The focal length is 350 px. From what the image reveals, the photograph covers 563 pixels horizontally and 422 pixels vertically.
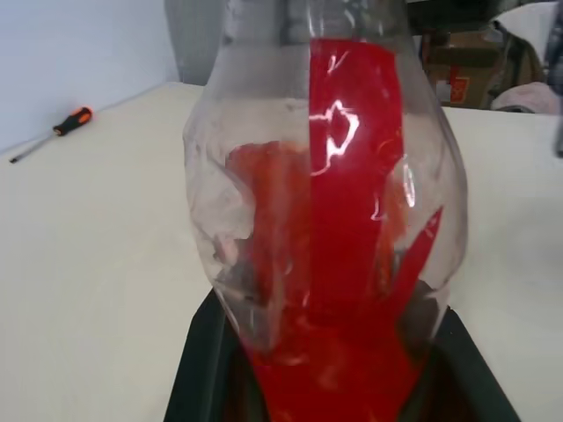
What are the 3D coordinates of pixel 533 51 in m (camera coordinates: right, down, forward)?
(0.714, -0.455, 0.989)

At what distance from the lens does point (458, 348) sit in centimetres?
6.6

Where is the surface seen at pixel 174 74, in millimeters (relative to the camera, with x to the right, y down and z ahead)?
(-279, -354, 900)

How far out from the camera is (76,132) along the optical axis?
0.616 meters

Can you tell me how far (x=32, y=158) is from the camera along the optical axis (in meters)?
0.534

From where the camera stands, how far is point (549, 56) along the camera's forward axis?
38.77 inches

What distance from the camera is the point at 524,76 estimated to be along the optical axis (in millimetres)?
1027

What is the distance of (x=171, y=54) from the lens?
876 mm

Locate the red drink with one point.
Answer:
(343,221)

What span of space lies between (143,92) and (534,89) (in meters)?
0.973

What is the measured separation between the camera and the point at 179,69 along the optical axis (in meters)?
0.893

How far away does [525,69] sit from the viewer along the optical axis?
1.018 metres
